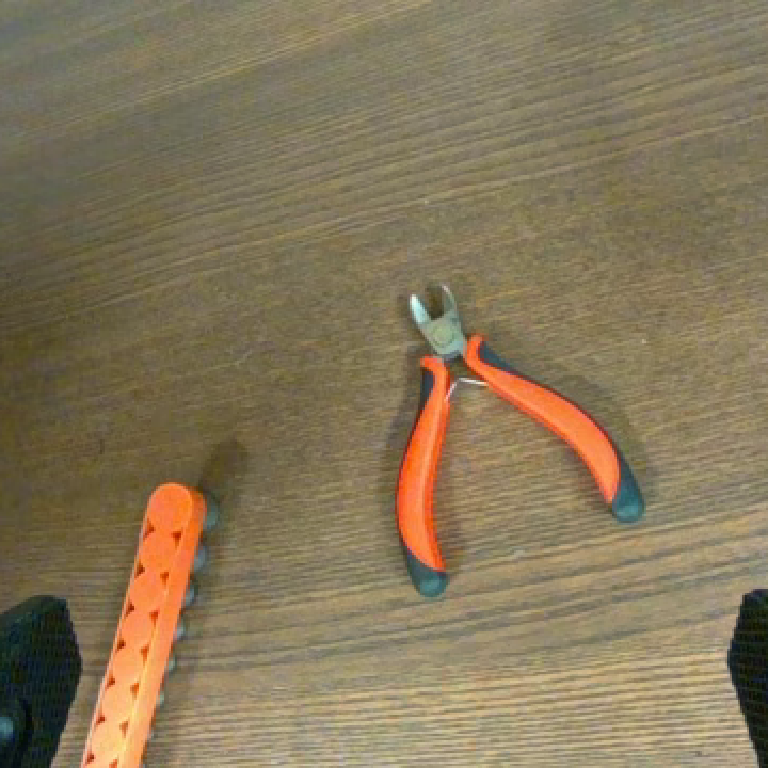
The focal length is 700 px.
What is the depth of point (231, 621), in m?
0.26
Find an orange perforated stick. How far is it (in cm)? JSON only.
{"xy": [173, 555], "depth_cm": 24.9}
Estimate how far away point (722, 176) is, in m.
0.25
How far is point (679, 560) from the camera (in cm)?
21.8
